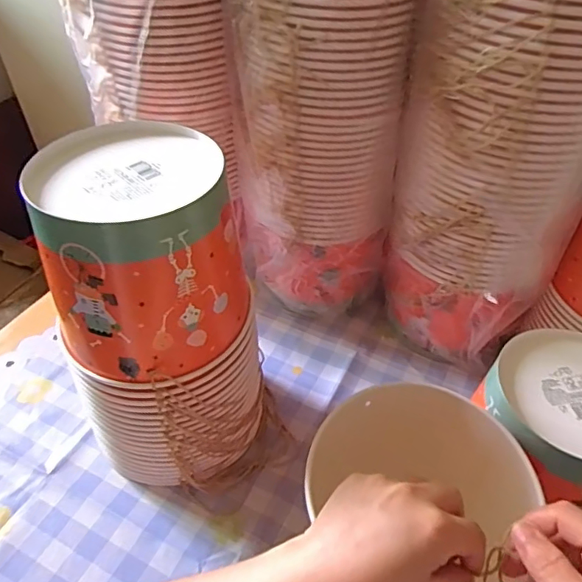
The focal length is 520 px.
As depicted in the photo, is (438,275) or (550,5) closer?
(550,5)

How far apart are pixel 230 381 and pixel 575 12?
360mm

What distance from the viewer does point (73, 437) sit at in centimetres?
52.9

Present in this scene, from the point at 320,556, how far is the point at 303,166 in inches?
13.34

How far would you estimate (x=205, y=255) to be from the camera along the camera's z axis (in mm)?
353

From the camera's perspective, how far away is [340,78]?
428 millimetres

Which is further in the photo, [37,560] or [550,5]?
[37,560]

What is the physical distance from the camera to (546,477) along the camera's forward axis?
39.9 centimetres

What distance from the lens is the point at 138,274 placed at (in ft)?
1.086

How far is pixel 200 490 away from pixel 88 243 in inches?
10.27

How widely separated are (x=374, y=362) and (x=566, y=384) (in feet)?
0.720

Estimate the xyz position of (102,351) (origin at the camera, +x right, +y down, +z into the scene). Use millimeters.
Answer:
(-133, 43, 371)

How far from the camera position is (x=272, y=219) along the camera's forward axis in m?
0.545

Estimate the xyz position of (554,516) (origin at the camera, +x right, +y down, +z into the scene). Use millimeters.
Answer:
(144, 123, 281)

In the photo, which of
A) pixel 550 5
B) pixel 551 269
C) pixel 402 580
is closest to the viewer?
pixel 402 580

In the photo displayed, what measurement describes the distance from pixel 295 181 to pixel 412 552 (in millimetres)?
343

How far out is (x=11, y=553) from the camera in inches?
17.58

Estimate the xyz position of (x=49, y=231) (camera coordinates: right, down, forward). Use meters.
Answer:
(-0.157, -0.039, 0.342)

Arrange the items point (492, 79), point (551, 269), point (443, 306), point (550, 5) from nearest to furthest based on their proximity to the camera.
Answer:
point (550, 5) < point (492, 79) < point (551, 269) < point (443, 306)

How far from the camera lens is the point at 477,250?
1.530 feet

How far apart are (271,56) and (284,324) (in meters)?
0.323

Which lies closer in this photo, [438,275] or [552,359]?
[552,359]

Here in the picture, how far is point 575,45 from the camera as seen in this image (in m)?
0.341
